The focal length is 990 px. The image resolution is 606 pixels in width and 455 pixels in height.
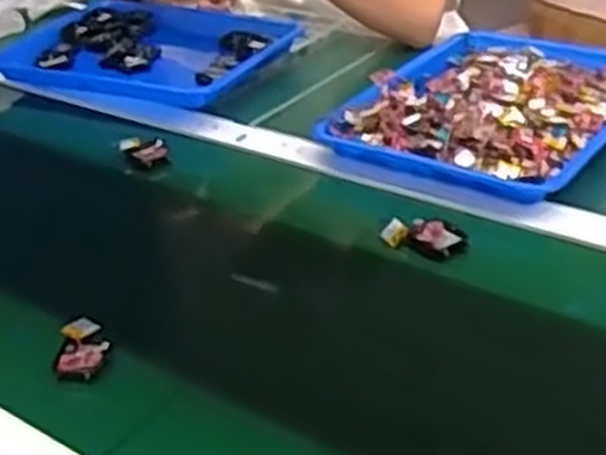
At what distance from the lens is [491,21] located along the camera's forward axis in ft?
8.047

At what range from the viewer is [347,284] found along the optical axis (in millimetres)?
1353

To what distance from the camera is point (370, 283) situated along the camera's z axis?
4.447 ft

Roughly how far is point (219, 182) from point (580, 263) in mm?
586

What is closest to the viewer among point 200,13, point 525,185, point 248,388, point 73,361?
point 73,361

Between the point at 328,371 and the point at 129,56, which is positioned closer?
the point at 129,56

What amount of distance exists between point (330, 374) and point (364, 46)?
457 millimetres

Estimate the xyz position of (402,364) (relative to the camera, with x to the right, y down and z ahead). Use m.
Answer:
(0.132, 0.184, 1.362)

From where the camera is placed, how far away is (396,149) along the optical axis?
35.61 inches

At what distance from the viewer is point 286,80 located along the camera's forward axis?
44.76 inches

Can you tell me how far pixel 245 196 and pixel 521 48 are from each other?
397mm

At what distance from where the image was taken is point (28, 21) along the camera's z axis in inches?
51.62

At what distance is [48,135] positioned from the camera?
149.4 centimetres

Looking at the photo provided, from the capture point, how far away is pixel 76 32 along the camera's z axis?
3.852 feet

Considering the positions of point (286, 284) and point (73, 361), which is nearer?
point (73, 361)

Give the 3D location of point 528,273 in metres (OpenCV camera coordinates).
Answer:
(0.172, 0.035, 0.783)

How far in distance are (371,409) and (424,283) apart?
7.58 inches

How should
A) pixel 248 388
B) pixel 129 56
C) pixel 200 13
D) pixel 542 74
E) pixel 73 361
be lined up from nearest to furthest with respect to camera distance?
pixel 73 361, pixel 542 74, pixel 129 56, pixel 200 13, pixel 248 388

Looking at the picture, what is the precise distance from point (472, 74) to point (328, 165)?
0.195 meters

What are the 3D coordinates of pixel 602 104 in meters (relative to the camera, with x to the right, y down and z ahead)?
(0.276, -0.115, 0.944)

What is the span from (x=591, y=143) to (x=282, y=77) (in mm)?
377

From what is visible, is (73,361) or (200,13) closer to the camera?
(73,361)

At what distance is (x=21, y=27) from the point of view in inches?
52.10
